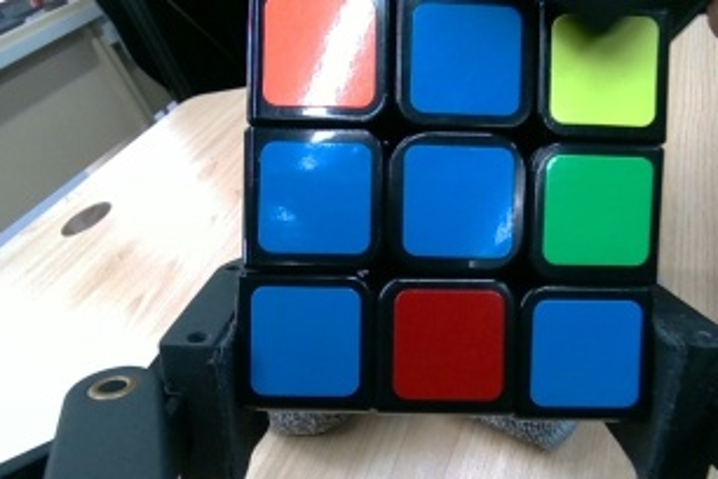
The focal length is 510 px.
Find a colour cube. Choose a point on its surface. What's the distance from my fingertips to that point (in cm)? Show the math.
Where the fingertips would meet: pixel (416, 310), depth: about 11.2 cm
Colour cube: pixel (456, 135), depth: about 7.5 cm
Forward = object depth - fingertip depth = 7.5 - 11.2 = -3.7 cm
Right of the fingertips: about 0.2 cm
Down from the fingertips: about -2.8 cm
Distance = sqrt(forward^2 + right^2 + down^2) = sqrt((-3.7)^2 + 0.2^2 + (-2.8)^2) = 4.6 cm
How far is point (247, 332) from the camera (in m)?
0.078
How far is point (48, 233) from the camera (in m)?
0.460
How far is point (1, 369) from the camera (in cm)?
31.8
